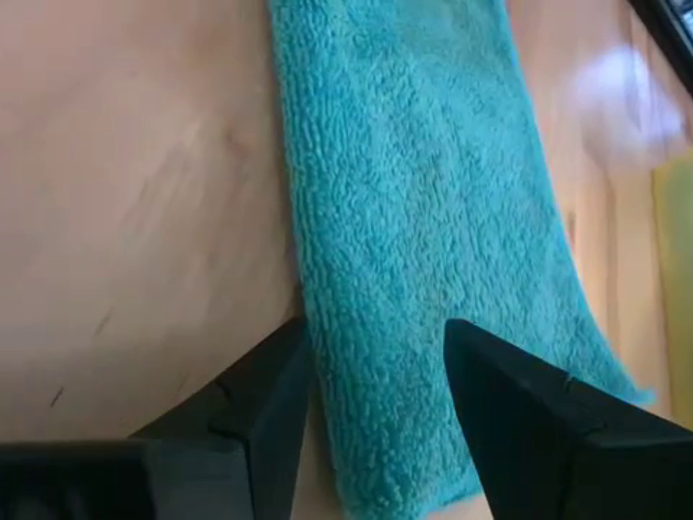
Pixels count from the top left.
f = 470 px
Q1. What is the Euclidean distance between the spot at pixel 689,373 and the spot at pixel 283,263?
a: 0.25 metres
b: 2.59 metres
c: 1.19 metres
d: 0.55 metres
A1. a

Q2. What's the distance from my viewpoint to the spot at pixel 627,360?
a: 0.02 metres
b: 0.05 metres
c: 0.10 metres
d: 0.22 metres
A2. d

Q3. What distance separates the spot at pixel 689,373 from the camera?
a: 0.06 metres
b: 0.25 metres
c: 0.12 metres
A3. b

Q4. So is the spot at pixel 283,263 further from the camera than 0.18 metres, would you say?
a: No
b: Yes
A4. a

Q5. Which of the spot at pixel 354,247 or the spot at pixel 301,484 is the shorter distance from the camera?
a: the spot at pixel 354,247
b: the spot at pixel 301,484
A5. b

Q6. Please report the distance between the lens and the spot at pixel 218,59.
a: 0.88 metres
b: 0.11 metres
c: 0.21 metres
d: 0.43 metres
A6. b

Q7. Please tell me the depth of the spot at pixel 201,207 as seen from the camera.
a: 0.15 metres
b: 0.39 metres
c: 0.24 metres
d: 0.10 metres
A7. d

